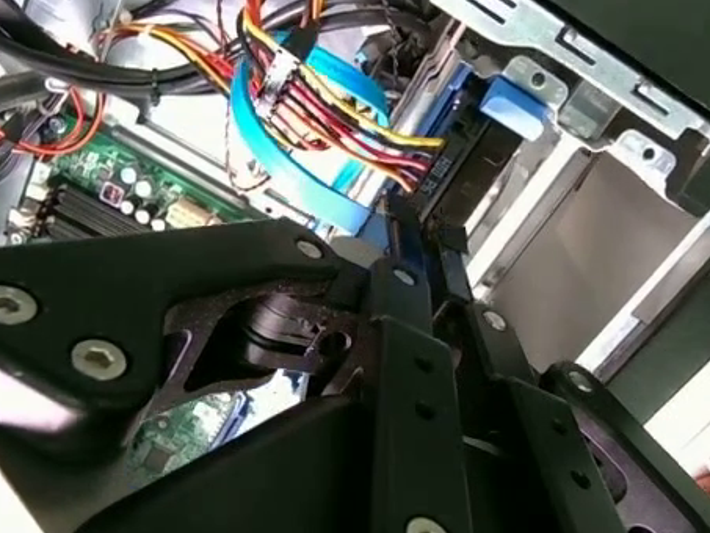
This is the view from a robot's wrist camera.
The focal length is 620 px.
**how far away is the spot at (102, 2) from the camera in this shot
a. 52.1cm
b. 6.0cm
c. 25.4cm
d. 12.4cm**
c

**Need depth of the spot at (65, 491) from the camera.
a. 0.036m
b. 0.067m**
b

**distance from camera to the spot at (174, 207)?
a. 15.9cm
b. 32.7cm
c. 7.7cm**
b

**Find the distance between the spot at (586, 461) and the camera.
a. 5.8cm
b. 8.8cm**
b

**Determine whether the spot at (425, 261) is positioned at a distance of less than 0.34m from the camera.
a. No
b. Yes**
b

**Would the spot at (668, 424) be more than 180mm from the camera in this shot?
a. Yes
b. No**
a

